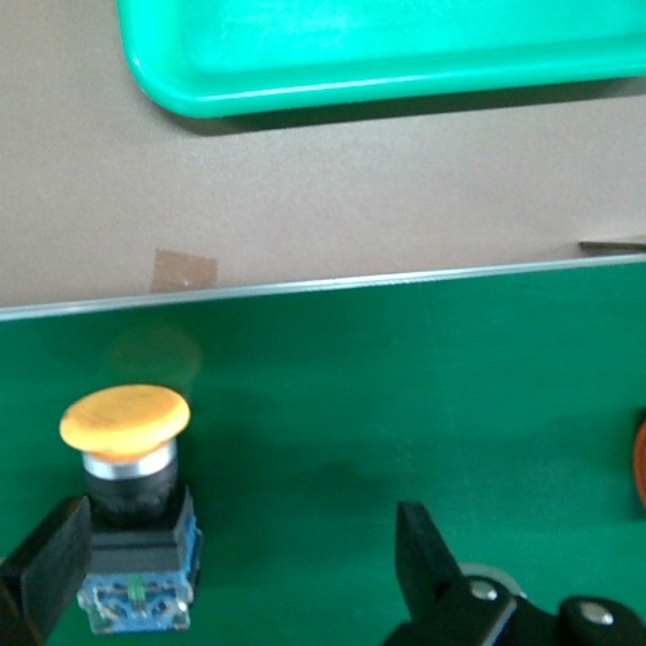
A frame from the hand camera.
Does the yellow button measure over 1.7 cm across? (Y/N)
Y
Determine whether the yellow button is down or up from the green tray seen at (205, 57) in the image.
down
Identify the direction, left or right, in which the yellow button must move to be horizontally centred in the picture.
right
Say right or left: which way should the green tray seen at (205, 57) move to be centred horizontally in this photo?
right
